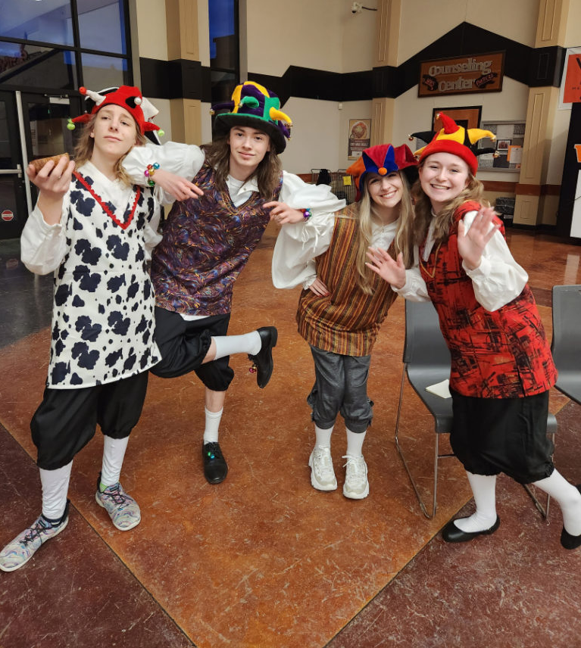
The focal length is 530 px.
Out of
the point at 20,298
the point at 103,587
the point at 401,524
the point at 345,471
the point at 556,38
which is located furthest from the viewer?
the point at 556,38

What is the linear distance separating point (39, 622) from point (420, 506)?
1.43m

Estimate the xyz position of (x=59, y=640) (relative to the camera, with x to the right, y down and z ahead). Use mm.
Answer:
(-672, 923, 1532)

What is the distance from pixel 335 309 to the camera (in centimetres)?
210

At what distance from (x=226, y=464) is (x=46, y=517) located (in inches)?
30.7

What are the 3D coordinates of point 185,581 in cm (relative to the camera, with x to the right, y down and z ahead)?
(-35, 86, 175)

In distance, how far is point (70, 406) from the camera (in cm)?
174

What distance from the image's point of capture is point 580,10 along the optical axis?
9257 mm

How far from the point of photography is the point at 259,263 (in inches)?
267

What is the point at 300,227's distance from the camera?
1.95 m

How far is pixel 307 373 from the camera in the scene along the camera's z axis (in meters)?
3.47

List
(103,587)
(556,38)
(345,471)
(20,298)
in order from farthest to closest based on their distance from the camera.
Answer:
1. (556,38)
2. (20,298)
3. (345,471)
4. (103,587)

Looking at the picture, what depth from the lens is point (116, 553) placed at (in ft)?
6.15

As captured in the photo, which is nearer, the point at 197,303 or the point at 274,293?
the point at 197,303

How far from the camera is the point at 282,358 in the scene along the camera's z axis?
3705mm

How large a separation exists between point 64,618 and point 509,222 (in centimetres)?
1089

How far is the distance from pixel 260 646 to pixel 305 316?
3.88 feet

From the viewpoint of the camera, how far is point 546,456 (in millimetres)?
1736

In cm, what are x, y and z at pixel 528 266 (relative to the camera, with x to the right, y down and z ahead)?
(316, -76, 700)

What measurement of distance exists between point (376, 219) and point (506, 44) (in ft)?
33.8

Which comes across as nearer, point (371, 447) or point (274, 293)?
point (371, 447)

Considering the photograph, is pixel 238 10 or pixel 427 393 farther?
pixel 238 10

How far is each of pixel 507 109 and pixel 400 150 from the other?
10063mm
